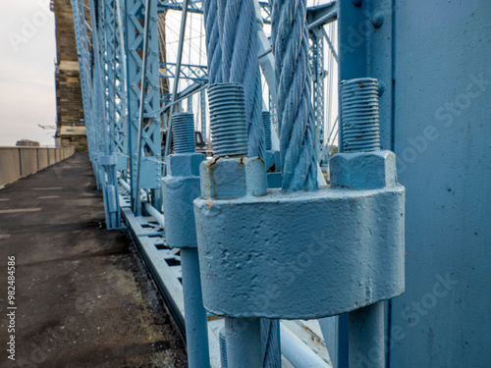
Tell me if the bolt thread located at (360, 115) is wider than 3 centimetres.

Yes.

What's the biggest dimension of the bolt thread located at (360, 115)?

Around 9.8 centimetres, longest side.

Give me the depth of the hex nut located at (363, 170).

Maybe 60.8 centimetres.

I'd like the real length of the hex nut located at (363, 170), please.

Approximately 8.6 centimetres.

